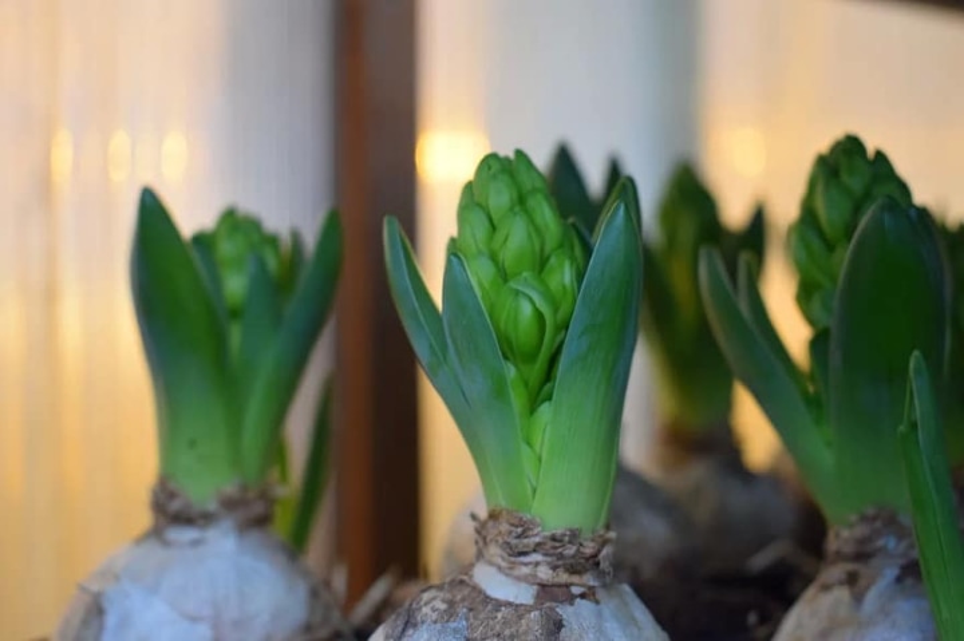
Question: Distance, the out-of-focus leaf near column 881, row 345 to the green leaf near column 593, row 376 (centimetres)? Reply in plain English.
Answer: A string stretched from the out-of-focus leaf near column 881, row 345 to the green leaf near column 593, row 376 would measure 6 centimetres.

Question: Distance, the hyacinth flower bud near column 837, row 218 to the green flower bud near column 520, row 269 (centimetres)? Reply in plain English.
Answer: A string stretched from the hyacinth flower bud near column 837, row 218 to the green flower bud near column 520, row 269 would measure 7 centimetres.

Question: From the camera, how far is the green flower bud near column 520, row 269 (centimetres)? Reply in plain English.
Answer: Seen from the camera, the green flower bud near column 520, row 269 lies at a depth of 32 centimetres.

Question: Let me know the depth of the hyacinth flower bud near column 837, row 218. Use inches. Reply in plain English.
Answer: Along the camera's viewing axis, the hyacinth flower bud near column 837, row 218 is 14 inches out.

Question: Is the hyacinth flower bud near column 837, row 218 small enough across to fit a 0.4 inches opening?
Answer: no

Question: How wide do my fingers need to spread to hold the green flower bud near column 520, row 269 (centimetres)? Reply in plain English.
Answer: The green flower bud near column 520, row 269 has a width of 2 centimetres.

